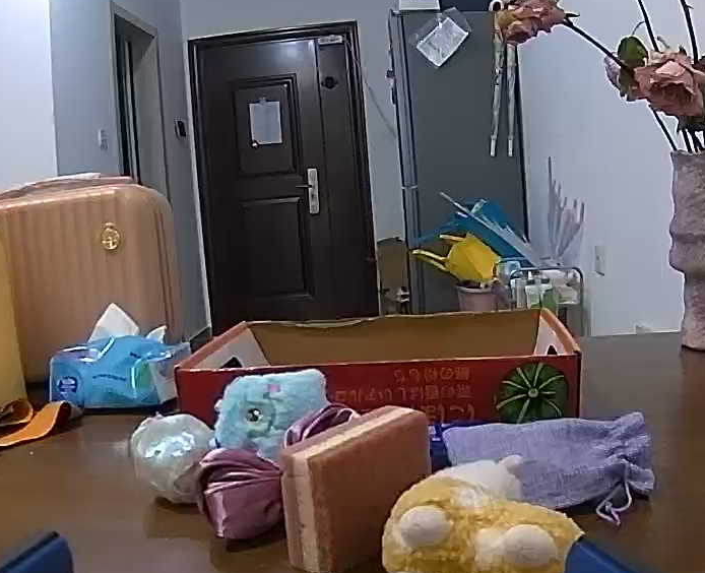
Question: depth of the spot at (155, 528)
Answer: Depth: 46 cm.

Question: How far from the camera would you say the spot at (11, 102) is?
Answer: It's about 294 cm away.

Question: i need the depth for the spot at (223, 127)
Answer: Its depth is about 512 cm.

Question: How far from the camera would you say the spot at (287, 273) is?
Answer: The camera is 520 cm from the spot at (287, 273).

